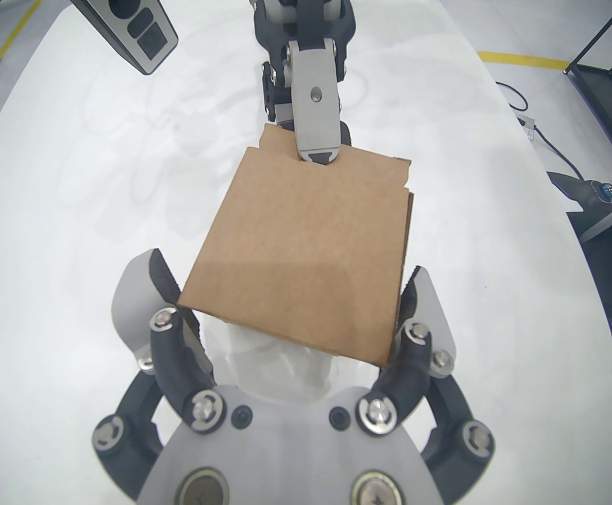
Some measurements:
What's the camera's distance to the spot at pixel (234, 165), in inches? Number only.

8.0

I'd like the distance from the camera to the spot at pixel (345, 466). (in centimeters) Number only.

4.7

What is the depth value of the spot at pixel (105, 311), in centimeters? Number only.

16.0

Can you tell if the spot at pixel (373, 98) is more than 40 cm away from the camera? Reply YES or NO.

NO

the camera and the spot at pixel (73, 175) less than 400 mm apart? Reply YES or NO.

YES

